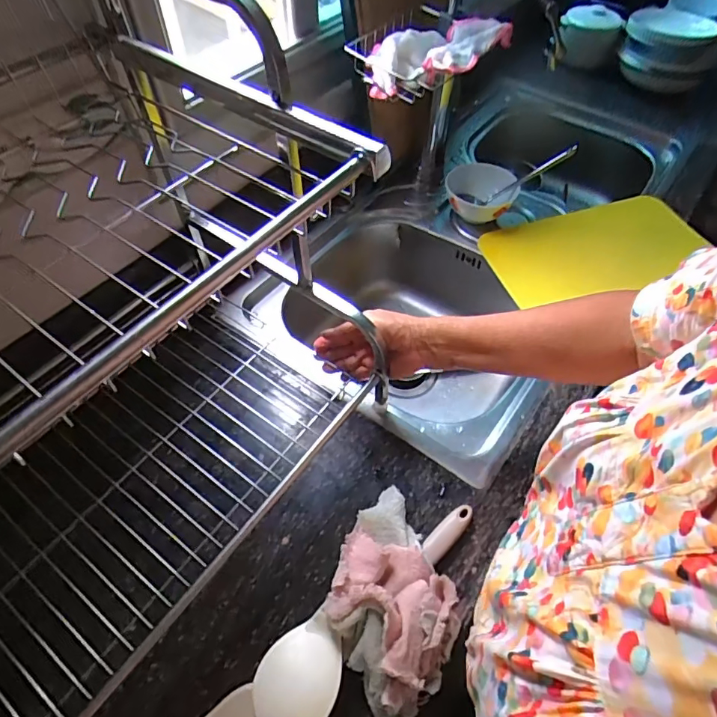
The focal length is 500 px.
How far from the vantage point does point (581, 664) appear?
22.5cm

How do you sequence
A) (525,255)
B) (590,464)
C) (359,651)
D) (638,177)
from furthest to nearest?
(638,177), (525,255), (359,651), (590,464)

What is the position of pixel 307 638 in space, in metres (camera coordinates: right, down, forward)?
(-0.043, 0.241, 0.434)

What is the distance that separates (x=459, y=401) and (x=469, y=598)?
37.7cm

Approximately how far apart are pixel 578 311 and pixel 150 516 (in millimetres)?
443

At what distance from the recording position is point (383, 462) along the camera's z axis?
21.99 inches

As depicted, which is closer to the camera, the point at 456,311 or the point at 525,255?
the point at 525,255

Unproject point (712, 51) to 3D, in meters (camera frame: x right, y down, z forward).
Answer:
(0.670, -0.582, 0.917)

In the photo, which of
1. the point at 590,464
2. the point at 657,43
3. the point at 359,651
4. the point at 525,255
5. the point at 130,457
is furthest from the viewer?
the point at 657,43

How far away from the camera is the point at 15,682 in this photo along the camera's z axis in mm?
404

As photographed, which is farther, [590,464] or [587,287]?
[587,287]

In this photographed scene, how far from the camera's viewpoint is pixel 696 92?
3.173ft

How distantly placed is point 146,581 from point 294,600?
0.135 meters

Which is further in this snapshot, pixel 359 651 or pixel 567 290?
pixel 567 290

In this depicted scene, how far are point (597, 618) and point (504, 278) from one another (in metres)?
0.617

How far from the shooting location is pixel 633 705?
0.197 m

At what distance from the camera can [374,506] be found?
0.524m

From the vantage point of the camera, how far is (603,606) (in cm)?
23.3

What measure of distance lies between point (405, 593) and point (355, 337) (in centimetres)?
25.3

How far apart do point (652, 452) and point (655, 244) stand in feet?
2.185

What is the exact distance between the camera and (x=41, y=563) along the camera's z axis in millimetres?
452

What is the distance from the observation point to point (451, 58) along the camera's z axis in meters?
0.594

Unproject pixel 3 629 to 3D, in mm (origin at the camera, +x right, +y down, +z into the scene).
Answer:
(-298, 227, 424)
